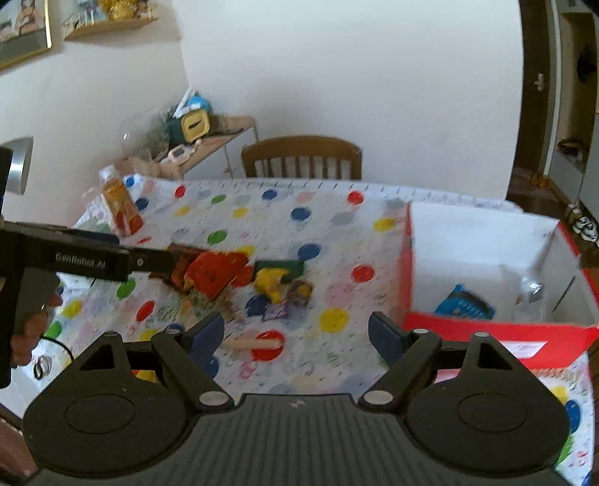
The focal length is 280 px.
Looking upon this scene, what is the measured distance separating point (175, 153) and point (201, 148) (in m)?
0.164

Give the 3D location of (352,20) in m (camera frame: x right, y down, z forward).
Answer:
(0.226, -0.932, 0.832)

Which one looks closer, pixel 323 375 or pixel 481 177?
pixel 323 375

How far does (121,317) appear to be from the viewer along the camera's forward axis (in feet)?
1.332

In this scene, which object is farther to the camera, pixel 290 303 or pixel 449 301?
pixel 290 303

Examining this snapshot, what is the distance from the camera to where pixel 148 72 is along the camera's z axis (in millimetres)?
928

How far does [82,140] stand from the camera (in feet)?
2.336

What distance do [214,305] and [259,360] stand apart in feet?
0.405

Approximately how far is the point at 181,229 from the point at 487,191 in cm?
131.2

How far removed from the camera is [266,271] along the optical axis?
0.391 meters

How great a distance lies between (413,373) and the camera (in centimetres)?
6.5

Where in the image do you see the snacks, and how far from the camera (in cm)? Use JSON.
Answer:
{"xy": [215, 272], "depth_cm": 39.8}

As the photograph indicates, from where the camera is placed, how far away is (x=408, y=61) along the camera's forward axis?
2.893 ft

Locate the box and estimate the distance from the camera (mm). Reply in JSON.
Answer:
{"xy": [462, 325], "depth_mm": 220}

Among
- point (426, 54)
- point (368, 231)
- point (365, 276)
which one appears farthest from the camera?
point (426, 54)

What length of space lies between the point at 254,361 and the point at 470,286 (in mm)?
329

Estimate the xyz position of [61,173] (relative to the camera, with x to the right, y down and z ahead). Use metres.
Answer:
(-0.775, -0.252, 0.653)

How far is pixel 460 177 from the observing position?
3.677 feet

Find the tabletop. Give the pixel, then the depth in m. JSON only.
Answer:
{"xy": [300, 232], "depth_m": 0.530}

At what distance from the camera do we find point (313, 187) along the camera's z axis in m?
0.663
